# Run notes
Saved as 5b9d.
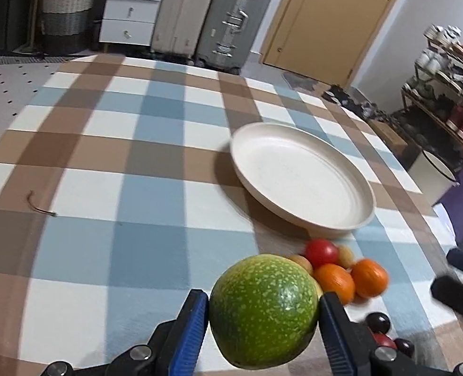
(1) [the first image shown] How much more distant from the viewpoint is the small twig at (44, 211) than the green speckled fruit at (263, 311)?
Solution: 5.1 in.
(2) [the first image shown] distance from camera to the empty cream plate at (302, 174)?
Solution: 14.9 in.
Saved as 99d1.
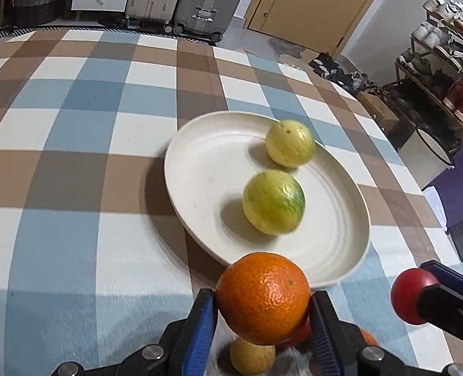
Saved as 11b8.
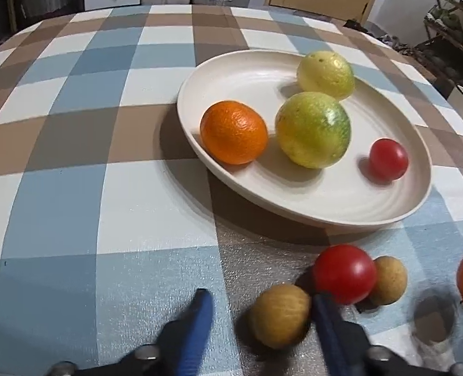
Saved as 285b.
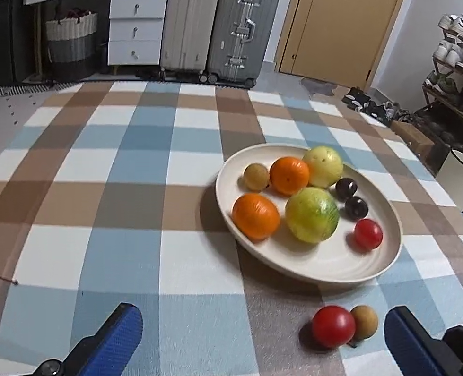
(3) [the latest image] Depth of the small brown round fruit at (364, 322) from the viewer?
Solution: 7.2 in.
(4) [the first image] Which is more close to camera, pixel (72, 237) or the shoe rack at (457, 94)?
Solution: Pixel (72, 237).
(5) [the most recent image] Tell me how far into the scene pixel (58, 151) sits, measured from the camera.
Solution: 12.6 in.
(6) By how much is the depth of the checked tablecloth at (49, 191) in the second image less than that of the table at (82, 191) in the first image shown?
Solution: 2.2 in.
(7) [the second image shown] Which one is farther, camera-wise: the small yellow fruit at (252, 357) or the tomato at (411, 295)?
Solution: The small yellow fruit.
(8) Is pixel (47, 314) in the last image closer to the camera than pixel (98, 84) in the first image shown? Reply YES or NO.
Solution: YES.
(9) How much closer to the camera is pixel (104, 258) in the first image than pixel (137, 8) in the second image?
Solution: 48.2 in.
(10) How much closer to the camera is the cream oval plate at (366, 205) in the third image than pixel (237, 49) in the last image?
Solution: 58.8 in.
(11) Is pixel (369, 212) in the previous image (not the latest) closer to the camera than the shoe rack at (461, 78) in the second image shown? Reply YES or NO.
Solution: YES.
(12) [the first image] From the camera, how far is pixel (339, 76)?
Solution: 99.1 in.
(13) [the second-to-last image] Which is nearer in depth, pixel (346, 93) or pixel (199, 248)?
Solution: Pixel (199, 248).
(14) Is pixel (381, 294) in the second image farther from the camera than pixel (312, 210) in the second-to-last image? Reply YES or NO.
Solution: YES.
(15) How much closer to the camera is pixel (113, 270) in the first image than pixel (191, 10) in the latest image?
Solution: 50.7 in.
